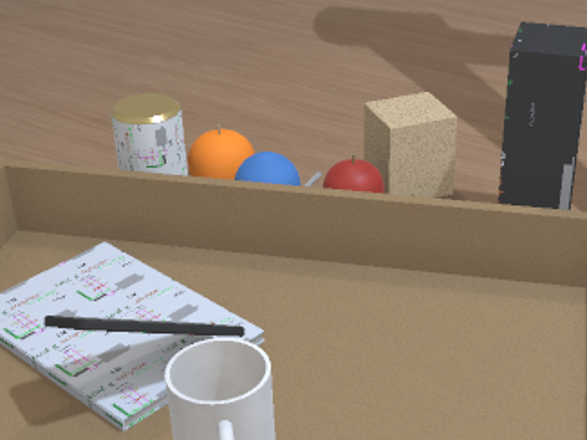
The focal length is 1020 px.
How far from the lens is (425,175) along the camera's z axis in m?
1.052

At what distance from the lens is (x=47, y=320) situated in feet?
2.530

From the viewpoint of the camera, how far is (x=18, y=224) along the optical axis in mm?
1035

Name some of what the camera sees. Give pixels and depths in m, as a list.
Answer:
- phone (143, 325): 0.757 m
- box (544, 114): 0.891 m
- mug (223, 421): 0.655 m
- book (93, 357): 0.838 m

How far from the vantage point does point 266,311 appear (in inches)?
35.54

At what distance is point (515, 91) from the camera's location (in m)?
0.889

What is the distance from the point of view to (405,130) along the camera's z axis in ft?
3.339

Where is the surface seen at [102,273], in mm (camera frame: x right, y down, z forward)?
(-174, 49, 946)

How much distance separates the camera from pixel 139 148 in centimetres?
98.7

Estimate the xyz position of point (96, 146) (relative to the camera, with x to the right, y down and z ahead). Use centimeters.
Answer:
(-22.6, -8.4, 120.2)

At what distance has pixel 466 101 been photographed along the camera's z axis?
1280 mm
